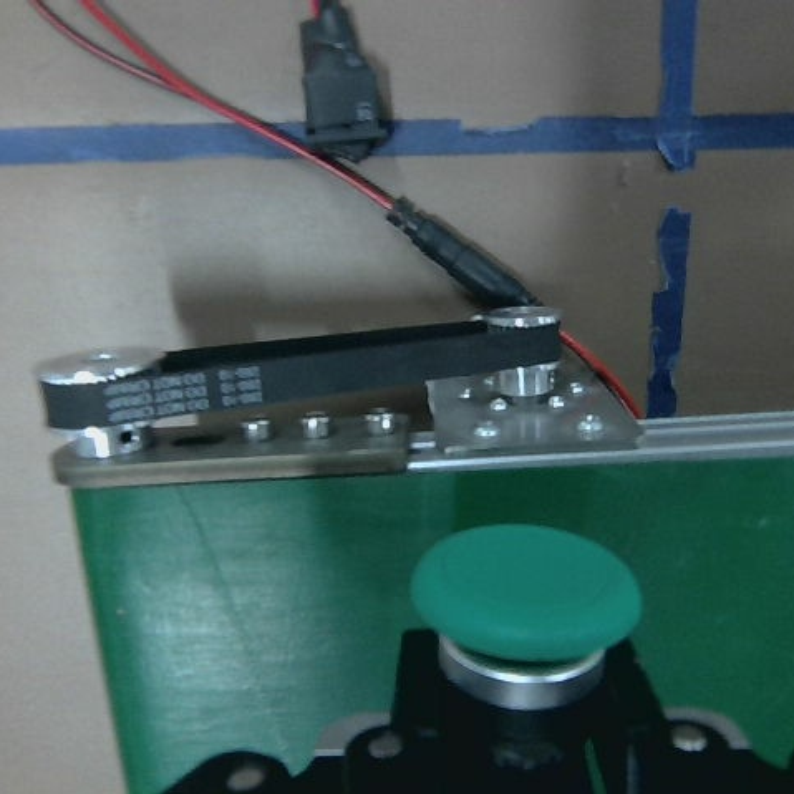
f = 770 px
up-down alignment to the green button near (516, 592), tool frame	Up: 2.6 centimetres
